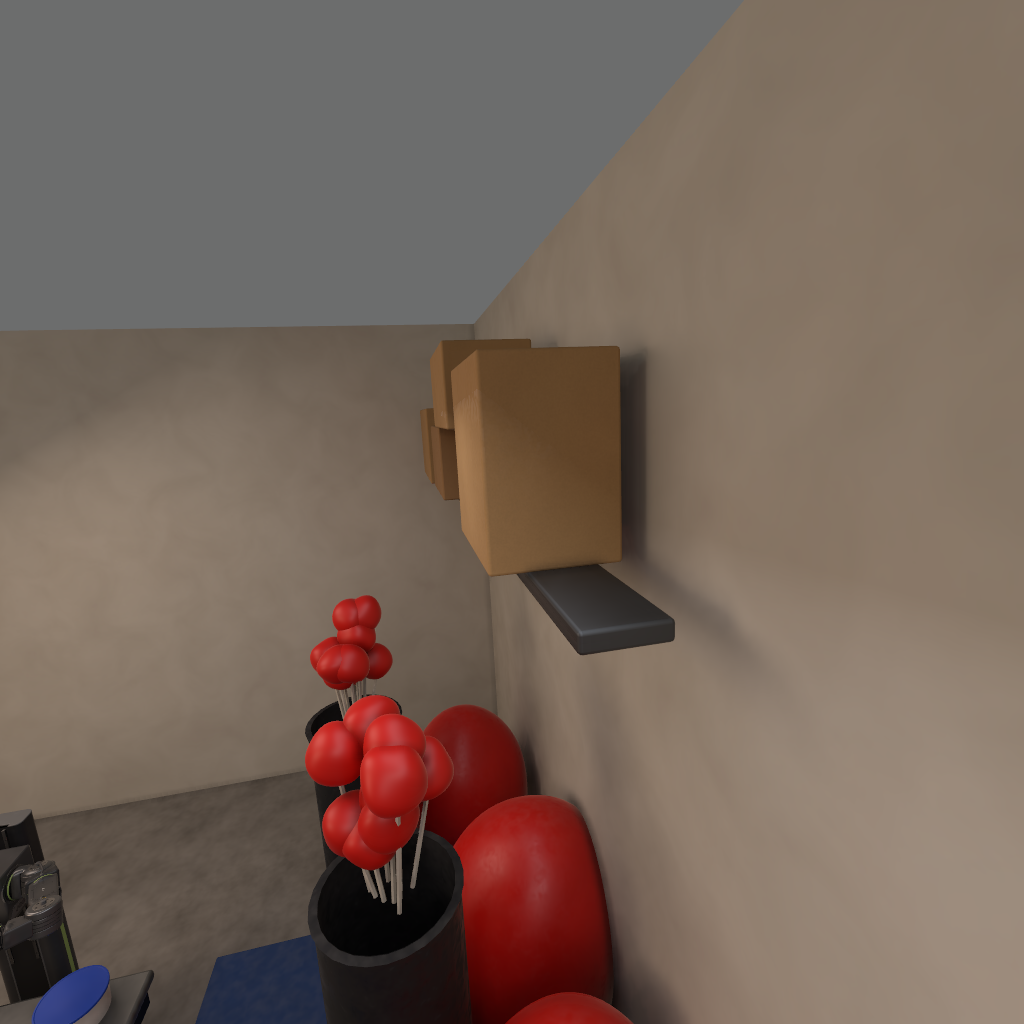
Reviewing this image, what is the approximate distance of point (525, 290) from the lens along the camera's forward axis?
7.617 feet

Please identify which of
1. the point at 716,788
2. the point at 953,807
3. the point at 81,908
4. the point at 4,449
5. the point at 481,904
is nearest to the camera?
the point at 953,807

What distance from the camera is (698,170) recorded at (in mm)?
1011

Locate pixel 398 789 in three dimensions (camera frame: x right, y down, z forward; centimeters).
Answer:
(-29.5, 72.0, 134.0)

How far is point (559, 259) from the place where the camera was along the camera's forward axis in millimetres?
1843

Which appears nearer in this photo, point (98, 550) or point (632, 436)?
point (632, 436)

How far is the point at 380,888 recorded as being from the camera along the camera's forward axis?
1570 mm

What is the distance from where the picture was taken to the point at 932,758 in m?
0.650

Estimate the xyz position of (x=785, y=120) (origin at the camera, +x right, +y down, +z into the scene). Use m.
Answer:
(0.418, -0.598, 0.789)

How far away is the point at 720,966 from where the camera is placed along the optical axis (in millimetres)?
1196

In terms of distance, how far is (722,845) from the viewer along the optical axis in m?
1.142

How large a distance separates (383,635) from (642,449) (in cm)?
321.0

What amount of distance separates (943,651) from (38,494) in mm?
4543

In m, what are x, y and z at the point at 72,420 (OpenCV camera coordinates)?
(-2.841, -0.591, 3.337)

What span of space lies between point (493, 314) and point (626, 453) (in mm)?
1951

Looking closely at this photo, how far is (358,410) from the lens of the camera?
12.155 ft

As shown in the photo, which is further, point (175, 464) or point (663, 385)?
point (175, 464)

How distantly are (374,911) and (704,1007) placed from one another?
1.100 m

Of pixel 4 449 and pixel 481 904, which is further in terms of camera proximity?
pixel 4 449

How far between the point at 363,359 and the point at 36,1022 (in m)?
3.415

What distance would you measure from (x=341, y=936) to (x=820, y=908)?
1.548 m

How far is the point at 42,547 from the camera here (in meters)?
3.425

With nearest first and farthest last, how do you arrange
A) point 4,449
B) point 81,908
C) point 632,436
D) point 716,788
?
point 716,788 < point 632,436 < point 81,908 < point 4,449
